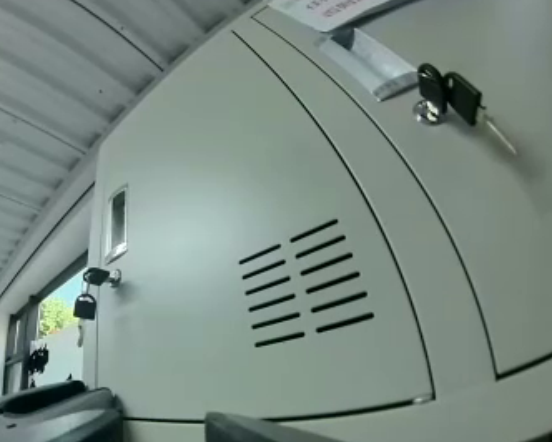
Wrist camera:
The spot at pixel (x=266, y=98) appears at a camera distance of 9.2 in.
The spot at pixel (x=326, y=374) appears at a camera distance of 4.7 in.
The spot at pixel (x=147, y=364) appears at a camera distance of 6.1 in.
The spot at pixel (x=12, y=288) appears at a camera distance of 61.2 in.
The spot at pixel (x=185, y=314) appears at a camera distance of 6.5 in.
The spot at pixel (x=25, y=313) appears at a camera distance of 70.3 in.
